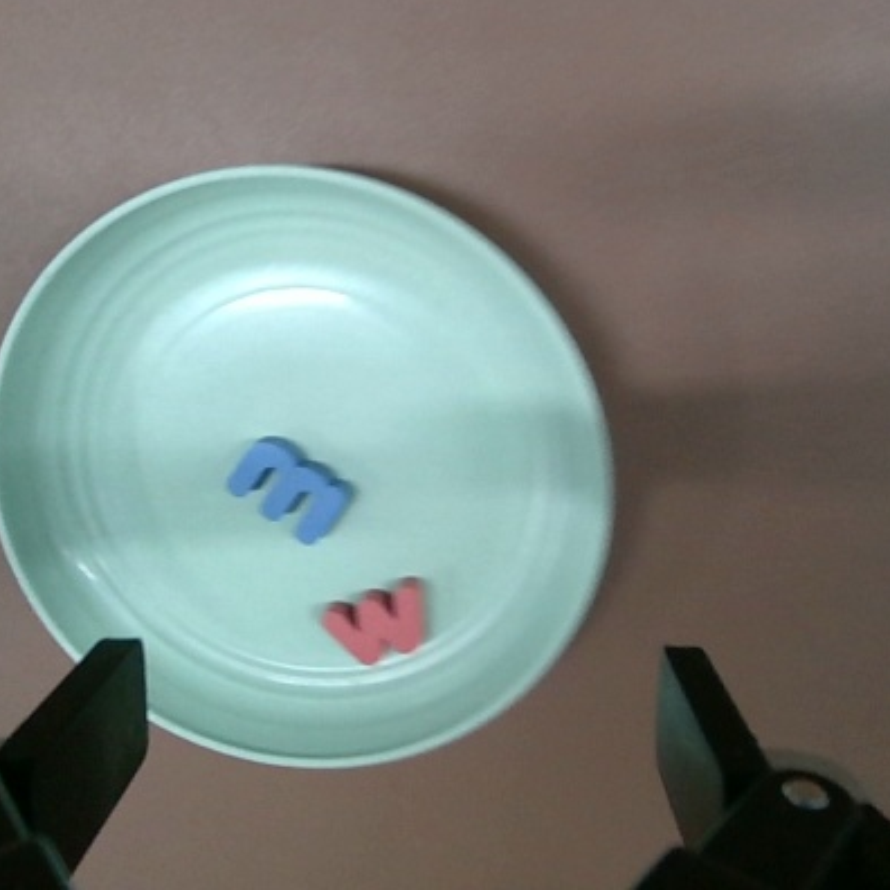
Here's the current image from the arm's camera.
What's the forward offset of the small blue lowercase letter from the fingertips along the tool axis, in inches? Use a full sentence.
Ignoring sideways offset, the small blue lowercase letter is ahead of the fingertips along the gripper's axis by 5.0 in.
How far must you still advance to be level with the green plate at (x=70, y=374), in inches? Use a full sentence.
Only counting the approach direction, the green plate is forward of the fingertip plane by 5.0 in.
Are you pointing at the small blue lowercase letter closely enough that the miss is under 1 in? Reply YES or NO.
NO.
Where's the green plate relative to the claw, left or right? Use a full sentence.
Relative to the end effector, the green plate falls on the left.
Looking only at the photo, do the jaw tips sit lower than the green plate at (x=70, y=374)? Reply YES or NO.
YES.
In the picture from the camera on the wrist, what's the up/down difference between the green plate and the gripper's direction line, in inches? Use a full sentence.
The up/down move of the end effector in its own frame that lines it up with the green plate is 1.8 in up.
